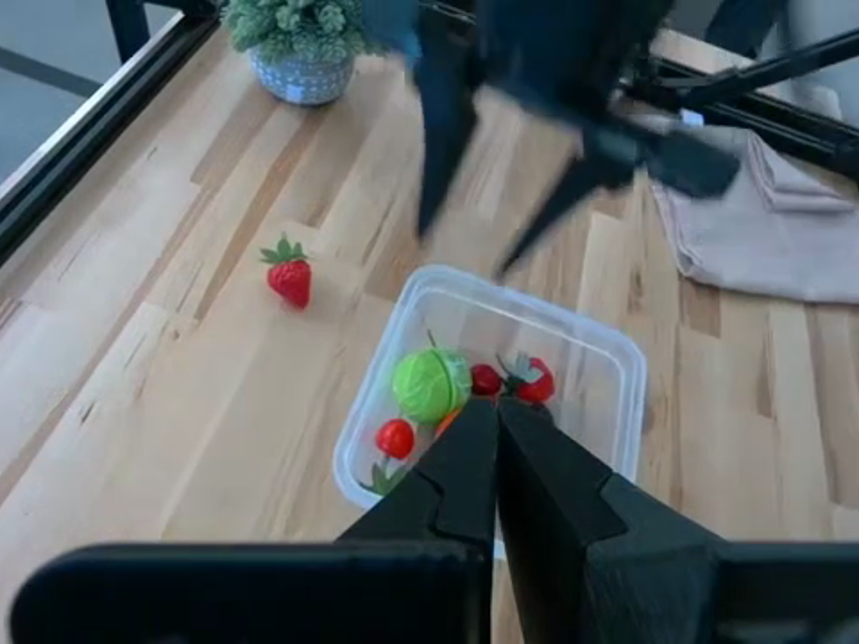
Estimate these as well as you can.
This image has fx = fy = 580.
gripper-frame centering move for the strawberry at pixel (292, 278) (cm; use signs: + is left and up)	(13.0, -5.6)
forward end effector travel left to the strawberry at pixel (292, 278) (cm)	32.0
